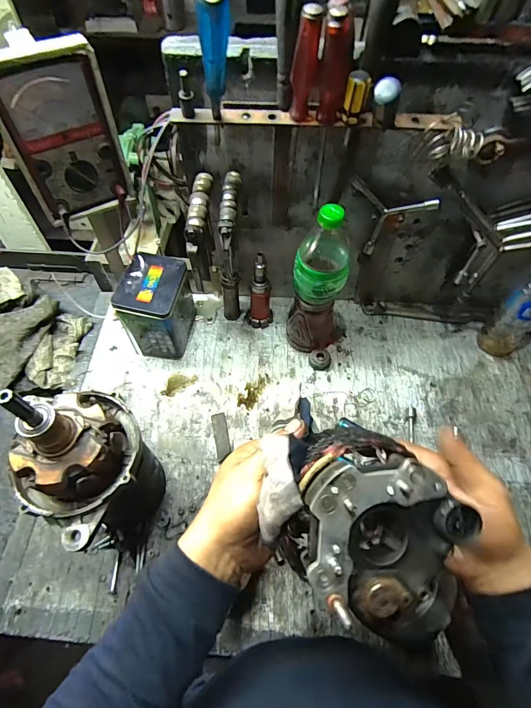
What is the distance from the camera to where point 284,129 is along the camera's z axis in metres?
0.45

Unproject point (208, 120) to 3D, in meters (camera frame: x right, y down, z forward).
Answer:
(-0.068, -0.273, 0.438)

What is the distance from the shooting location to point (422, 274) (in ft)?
2.21

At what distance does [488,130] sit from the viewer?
1.520 feet

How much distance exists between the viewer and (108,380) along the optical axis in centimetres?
63.7

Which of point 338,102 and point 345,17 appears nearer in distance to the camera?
point 345,17

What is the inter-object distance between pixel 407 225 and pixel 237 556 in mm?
534

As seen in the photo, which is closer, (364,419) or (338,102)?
(338,102)

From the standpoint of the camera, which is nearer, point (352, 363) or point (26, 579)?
point (26, 579)

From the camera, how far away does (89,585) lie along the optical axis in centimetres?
46.7

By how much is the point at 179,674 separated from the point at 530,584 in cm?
28.0

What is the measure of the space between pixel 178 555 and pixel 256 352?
1.410 ft

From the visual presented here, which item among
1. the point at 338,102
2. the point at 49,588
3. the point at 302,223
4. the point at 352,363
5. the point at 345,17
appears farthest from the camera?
the point at 352,363

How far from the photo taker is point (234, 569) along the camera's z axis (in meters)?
0.28

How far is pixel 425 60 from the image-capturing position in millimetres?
407

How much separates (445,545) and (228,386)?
43.0 cm

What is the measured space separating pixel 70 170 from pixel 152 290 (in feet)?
0.62

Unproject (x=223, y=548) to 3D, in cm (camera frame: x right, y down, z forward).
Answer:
(-3.3, 15.3, 27.6)

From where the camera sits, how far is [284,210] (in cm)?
54.9

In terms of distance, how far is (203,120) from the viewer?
1.435 feet

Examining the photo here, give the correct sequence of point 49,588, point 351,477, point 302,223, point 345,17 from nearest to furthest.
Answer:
1. point 351,477
2. point 345,17
3. point 49,588
4. point 302,223

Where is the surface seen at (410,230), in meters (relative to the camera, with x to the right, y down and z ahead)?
(0.229, -0.194, 0.596)

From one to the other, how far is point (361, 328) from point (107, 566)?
571mm
